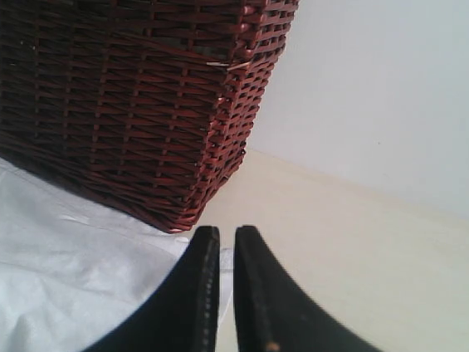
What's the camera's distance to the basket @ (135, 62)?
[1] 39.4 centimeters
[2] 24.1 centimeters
1
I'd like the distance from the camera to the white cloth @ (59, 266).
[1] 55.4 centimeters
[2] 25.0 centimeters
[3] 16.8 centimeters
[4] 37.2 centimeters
4
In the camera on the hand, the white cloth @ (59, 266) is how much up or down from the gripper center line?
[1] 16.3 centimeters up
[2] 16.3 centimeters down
2
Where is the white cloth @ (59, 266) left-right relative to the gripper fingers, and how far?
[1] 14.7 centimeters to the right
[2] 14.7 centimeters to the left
2
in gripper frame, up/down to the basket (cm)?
0.6 centimeters up.
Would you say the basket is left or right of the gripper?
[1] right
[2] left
2
